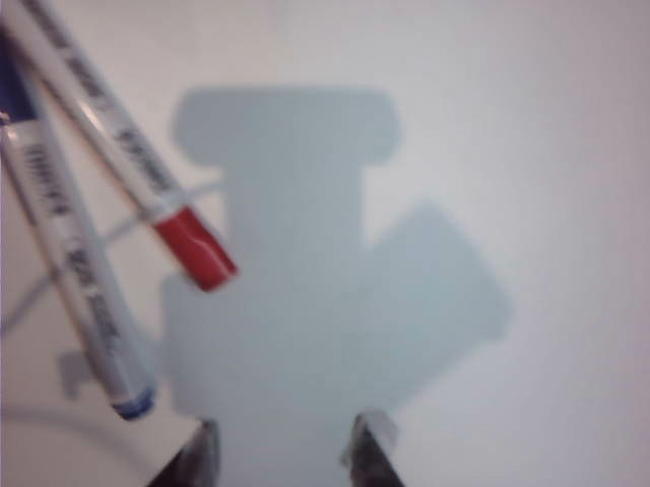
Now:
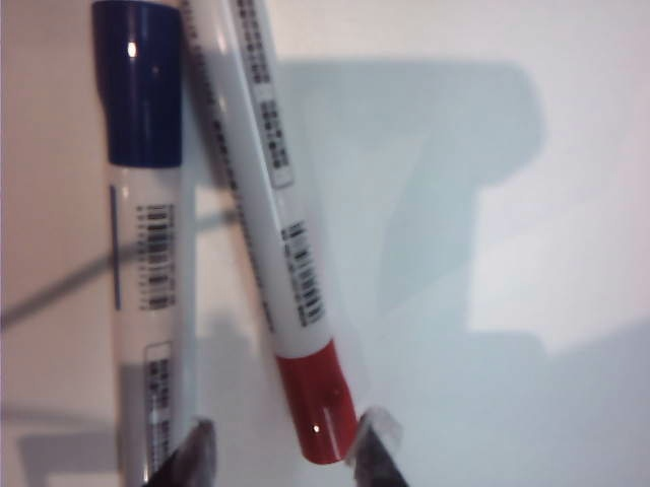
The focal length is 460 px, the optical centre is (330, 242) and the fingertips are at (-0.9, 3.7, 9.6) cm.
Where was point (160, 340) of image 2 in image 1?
[70, 237]
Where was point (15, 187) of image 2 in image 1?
out of view
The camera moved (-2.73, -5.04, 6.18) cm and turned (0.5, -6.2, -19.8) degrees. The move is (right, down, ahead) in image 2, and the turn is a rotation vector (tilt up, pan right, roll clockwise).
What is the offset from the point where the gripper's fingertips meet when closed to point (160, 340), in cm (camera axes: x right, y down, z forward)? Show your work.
Match in image 1: (70, 237)
Lens distortion: small
With the camera's turn undone = (70, 237) rotated by (-0.5, 6.2, 19.8) degrees = (147, 166)
Parallax in y = 166 - 340 = -174 px
Pixels from centre = 166 - 242 = -76 px
Depth = (focal length · move down - pixels from centre · move ahead) / parallax = (460 · (-5.04) - (-76) · 6.18) / (-174) = (-2318.4 - (-469.68)) / (-174) = -1848.72 / (-174) = 10.6 cm
Right of the camera = (x - centre x) · depth / focal length = (160 - 330) · 10.6 / 460 = -3.9 cm
Down from the camera = (y - centre y) · depth / focal length = (340 - 242) · 10.6 / 460 = 2.3 cm
Offset = (right, down, depth) - fingertips = (-3.9, 2.3, 10.6) - (-0.9, 3.7, 9.6) = (-3.0, -1.4, 1.0) cm
Would the fingertips close on that exact spot? no
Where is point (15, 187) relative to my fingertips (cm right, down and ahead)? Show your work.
Match in image 1: out of view, so can't triangulate
Depth by eye ≈ 10.8 cm
Right of the camera = (x - centre x) · depth / focal length = (15 - 330) · 10.8 / 460 = -7.4 cm
Down from the camera = (y - centre y) · depth / focal length = (187 - 242) · 10.8 / 460 = -1.3 cm
Offset = (right, down, depth) - fingertips = (-7.4, -1.3, 10.8) - (-0.9, 3.7, 9.6) = (-6.5, -5.0, 1.2) cm
Would the fingertips close on that exact spot? no
